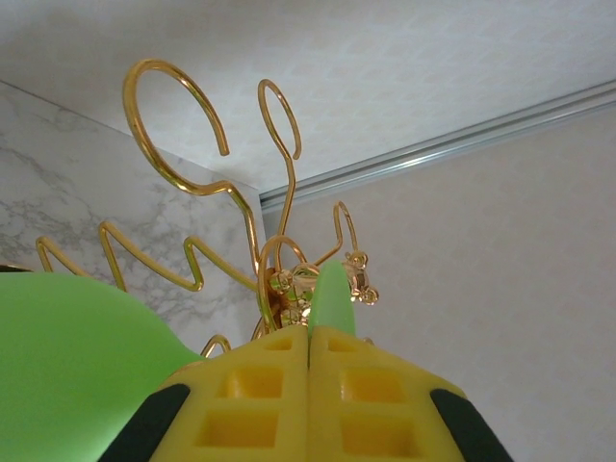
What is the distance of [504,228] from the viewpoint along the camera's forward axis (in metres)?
0.693

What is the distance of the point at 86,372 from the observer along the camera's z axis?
0.392 ft

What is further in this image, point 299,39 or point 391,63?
point 391,63

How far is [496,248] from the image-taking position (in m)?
0.695

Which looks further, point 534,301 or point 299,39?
point 534,301

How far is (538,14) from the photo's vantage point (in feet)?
1.354

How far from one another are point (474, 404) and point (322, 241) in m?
0.426

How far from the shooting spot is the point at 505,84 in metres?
0.564

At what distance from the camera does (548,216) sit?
0.668 meters

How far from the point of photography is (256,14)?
1.144 ft

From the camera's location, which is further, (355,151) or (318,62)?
(355,151)

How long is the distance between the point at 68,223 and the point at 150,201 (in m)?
0.133

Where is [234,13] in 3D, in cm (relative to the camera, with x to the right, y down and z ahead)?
(-6.6, -19.8, 34.3)

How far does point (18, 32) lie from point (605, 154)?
832 millimetres

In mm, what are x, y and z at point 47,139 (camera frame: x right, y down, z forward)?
(-286, -100, 411)

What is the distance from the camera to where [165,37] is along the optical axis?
0.358m

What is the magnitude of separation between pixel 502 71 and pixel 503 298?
15.33 inches
